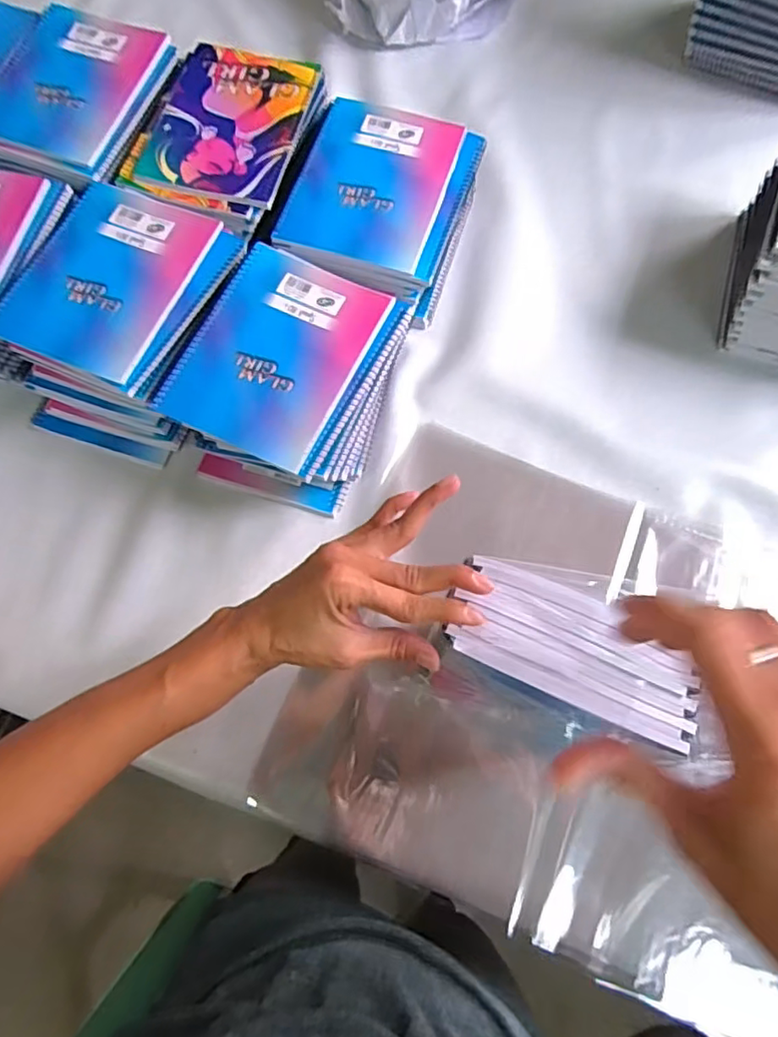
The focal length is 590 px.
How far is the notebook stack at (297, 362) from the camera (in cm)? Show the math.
Endpoints: (335, 274), (236, 454)
True span ≈ 20.2 cm
Span in the image = sqrt((335 - 236)^2 + (454 - 274)^2) = 205 px
Depth = focal length * true span / span in the image = 590 * 20.2 / 205 = 58.1 cm
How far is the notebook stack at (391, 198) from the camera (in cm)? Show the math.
Endpoints: (420, 114), (348, 279)
True span ≈ 19.6 cm
Span in the image = sqrt((420 - 348)^2 + (279 - 114)^2) = 180 px
Depth = focal length * true span / span in the image = 590 * 19.6 / 180 = 64.2 cm
